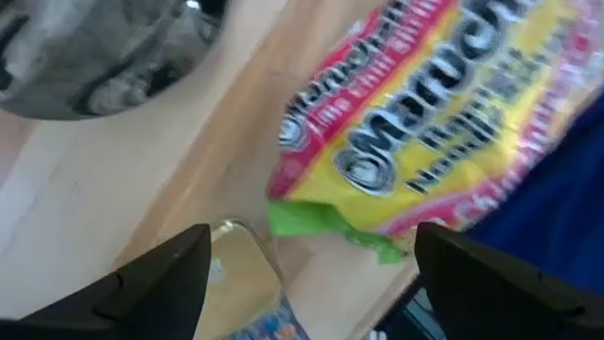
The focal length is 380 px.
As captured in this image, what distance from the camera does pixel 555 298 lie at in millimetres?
66

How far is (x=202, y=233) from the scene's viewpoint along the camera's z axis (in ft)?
0.32

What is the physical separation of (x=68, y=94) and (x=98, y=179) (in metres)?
0.04

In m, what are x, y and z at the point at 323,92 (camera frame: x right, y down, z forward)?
(0.006, -0.023, 0.116)

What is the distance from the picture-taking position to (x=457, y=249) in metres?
0.09

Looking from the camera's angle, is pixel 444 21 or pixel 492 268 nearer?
pixel 492 268

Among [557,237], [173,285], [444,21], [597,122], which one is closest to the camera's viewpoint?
[173,285]

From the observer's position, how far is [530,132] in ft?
0.40

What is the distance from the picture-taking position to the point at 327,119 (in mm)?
114

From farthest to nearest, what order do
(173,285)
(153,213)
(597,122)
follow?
(597,122) → (153,213) → (173,285)

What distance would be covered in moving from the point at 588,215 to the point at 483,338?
48.4 centimetres

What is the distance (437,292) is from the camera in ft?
0.32

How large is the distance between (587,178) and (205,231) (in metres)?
0.54

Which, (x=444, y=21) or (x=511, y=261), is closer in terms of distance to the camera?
(x=511, y=261)

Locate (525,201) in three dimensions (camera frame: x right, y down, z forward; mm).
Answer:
(283, 40, 496)

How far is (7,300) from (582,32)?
200 millimetres

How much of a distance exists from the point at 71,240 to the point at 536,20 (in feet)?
0.51

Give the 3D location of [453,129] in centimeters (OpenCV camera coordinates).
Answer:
(4.4, -1.2, 11.3)

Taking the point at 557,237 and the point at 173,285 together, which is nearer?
the point at 173,285

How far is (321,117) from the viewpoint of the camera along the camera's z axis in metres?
0.11

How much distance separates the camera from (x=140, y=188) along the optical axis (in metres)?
0.12

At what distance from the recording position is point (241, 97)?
12.8 centimetres

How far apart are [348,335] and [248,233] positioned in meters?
0.15
